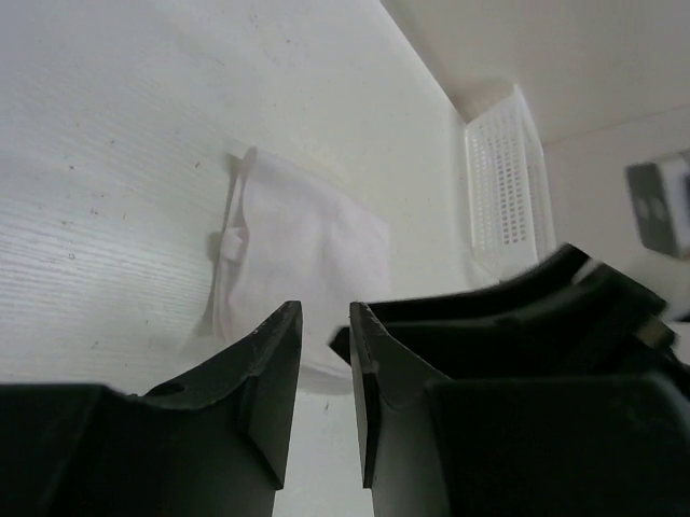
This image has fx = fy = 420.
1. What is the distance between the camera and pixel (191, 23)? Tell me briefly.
Estimated at 28.4 centimeters.
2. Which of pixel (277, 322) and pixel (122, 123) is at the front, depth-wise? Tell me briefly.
I'd say pixel (277, 322).
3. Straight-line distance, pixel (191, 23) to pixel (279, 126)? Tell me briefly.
Around 9.5 centimeters.
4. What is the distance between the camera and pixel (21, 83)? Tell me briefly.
It's 19.6 centimeters away.
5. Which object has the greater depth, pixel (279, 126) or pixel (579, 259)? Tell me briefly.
Pixel (279, 126), I'd say.
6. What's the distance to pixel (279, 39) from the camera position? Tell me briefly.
I'd say 36.1 centimeters.
